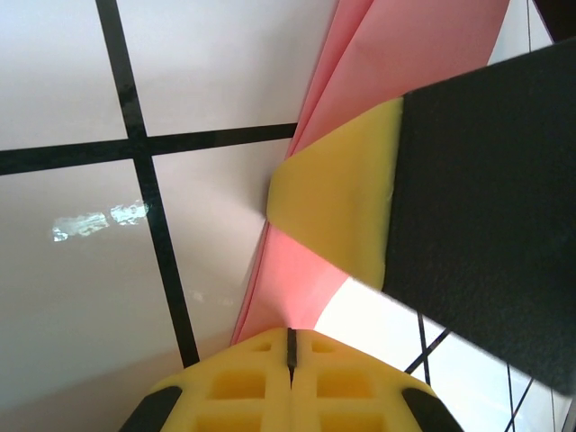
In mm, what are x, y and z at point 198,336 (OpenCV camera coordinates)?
(-20, 27, 82)

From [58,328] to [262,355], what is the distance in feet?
0.129

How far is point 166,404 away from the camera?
60mm

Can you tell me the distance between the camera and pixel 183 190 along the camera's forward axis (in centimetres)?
7.9

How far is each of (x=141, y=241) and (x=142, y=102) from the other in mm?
29

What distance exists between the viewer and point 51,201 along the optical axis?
0.205 feet

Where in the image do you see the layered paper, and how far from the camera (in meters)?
[301,278], 0.102 meters

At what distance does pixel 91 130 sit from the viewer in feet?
0.219

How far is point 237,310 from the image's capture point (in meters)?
0.089

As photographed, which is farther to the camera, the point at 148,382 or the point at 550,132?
the point at 148,382

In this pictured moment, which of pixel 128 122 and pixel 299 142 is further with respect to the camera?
pixel 299 142

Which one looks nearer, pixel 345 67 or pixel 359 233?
pixel 359 233

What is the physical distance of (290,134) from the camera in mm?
100

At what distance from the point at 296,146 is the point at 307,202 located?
0.029 metres

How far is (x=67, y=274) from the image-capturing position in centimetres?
6.4

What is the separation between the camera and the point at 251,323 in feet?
0.299

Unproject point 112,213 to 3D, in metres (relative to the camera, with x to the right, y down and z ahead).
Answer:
(-0.034, -0.001, 0.069)

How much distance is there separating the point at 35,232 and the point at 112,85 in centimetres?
3.1
